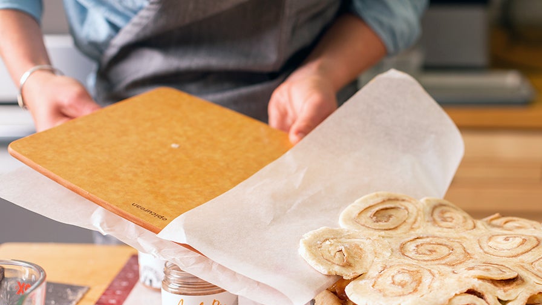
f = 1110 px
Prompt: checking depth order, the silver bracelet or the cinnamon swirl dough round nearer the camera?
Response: cinnamon swirl dough round

